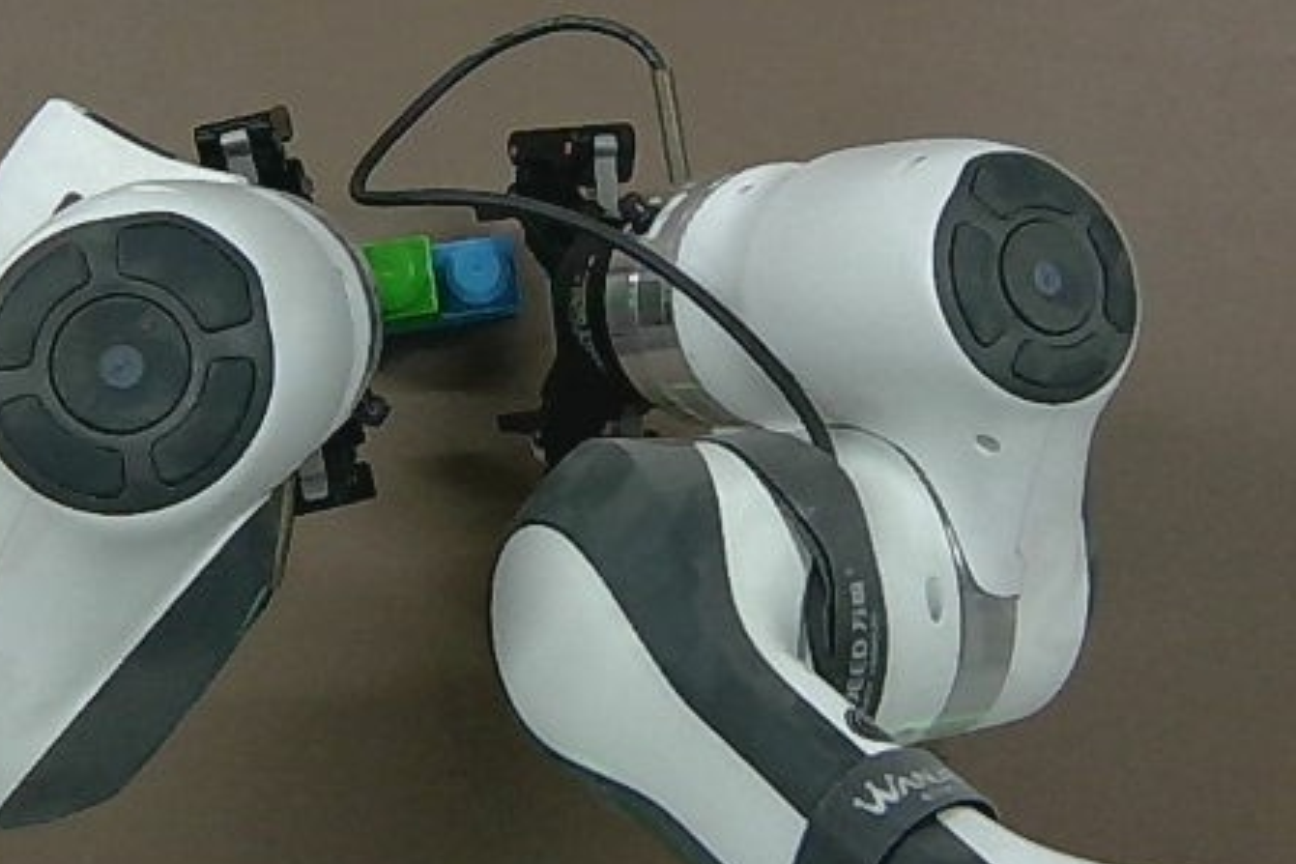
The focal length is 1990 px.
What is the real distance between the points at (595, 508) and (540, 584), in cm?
2.6
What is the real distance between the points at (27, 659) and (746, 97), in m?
0.47
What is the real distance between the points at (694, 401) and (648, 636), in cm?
15.0
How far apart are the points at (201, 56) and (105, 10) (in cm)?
4.8
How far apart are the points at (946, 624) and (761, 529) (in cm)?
6.5
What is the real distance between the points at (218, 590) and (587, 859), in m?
0.38
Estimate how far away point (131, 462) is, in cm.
45.2
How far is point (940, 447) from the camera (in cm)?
55.3
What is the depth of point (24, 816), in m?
0.50
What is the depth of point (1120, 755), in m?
0.84
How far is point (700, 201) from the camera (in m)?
0.64
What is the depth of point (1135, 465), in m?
0.85
